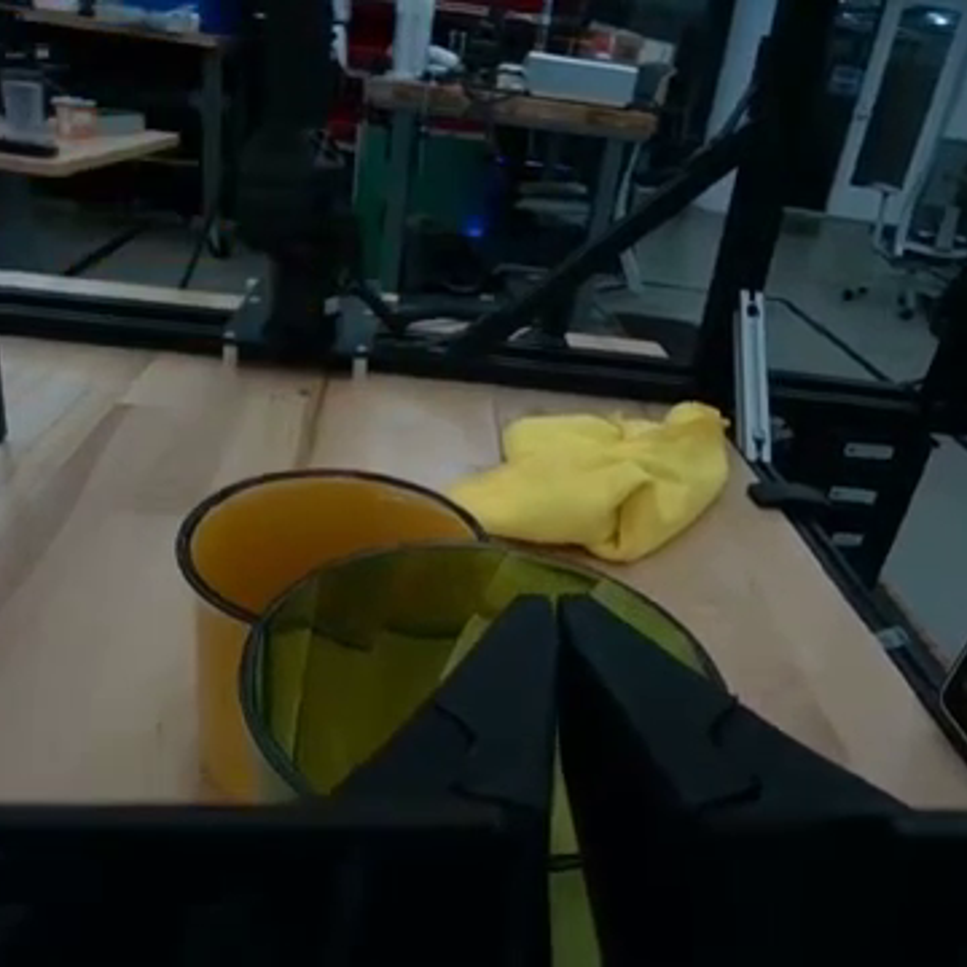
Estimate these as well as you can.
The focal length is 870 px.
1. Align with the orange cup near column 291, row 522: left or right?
left
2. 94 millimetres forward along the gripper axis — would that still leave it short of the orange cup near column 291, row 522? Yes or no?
yes
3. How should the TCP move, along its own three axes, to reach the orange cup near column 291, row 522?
90 millimetres to the left, then 77 millimetres down, then 233 millimetres forward
